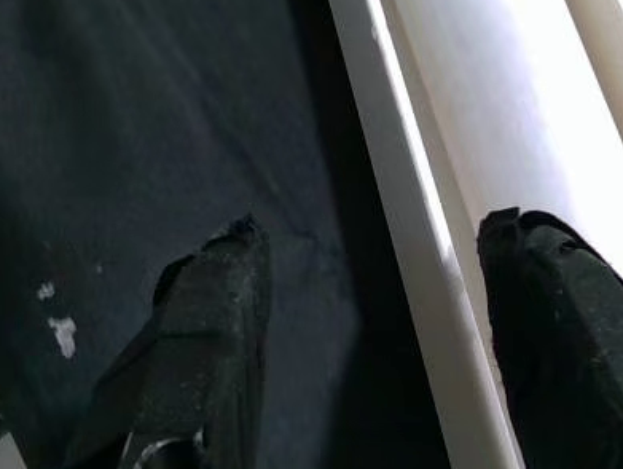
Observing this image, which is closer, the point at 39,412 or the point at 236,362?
the point at 236,362

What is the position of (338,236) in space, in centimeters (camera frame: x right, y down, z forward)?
(0.7, 0.0, 15.2)

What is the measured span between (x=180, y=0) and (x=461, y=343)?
0.12 m

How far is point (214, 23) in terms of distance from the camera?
0.551 feet

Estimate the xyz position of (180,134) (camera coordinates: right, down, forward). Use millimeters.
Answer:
(-32, -24, 158)

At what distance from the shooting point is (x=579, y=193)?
0.424 ft

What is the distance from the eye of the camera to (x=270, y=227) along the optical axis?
0.15m

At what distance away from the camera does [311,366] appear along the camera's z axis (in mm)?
141

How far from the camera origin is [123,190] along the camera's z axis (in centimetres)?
15.3

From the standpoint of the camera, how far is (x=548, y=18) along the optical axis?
0.471 ft

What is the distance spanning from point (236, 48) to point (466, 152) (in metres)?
0.07

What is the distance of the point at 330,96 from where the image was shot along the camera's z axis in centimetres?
16.4

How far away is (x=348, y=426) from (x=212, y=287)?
0.07 metres

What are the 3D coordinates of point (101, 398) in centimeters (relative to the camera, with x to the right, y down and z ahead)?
(-2.2, 1.7, 7.0)

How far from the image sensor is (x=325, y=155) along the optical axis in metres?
0.16

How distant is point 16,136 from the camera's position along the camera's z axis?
0.513 ft

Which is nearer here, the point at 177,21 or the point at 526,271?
the point at 526,271

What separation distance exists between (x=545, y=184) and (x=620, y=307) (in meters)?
0.06

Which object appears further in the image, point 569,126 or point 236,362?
point 569,126

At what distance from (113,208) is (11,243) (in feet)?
0.08

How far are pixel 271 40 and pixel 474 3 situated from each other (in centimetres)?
5.4
